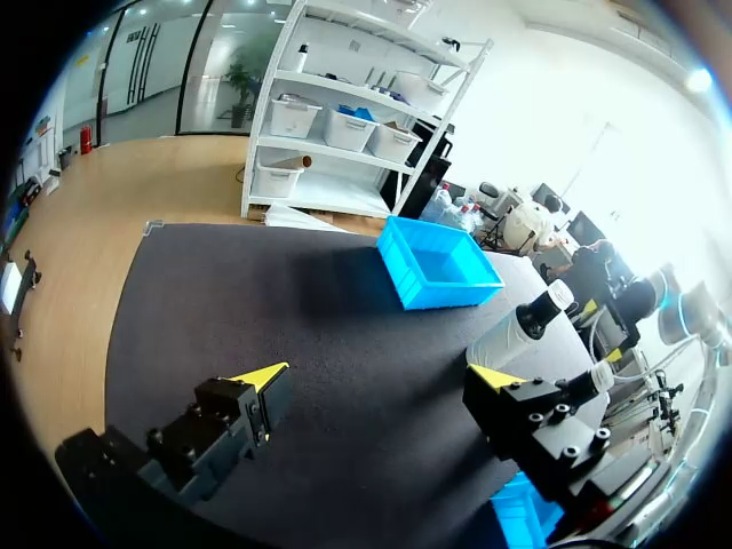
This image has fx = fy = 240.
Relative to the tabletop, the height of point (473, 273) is 33 mm.
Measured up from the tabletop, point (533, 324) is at 134 mm.
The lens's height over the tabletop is 281 mm.
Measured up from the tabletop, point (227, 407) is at 197 mm.
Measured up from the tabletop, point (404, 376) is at 0 mm.
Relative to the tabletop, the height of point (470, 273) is 28 mm.
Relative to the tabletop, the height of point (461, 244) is 51 mm.
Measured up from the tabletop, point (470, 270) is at 32 mm.
